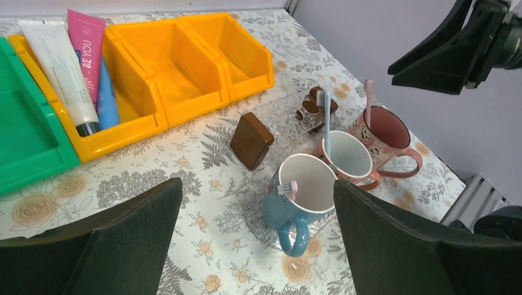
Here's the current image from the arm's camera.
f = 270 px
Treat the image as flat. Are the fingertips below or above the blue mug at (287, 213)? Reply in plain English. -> In the image, the fingertips are above the blue mug at (287, 213).
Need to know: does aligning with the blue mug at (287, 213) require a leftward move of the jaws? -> nope
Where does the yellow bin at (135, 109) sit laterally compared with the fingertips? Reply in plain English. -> For the yellow bin at (135, 109): 20.2 cm left.
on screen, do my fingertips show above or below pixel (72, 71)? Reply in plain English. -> The fingertips appear below pixel (72, 71) in the photo.
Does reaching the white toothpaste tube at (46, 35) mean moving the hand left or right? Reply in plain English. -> From what I can see, left.
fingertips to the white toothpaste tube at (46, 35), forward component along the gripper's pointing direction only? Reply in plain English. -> 25.3 cm along the approach axis.
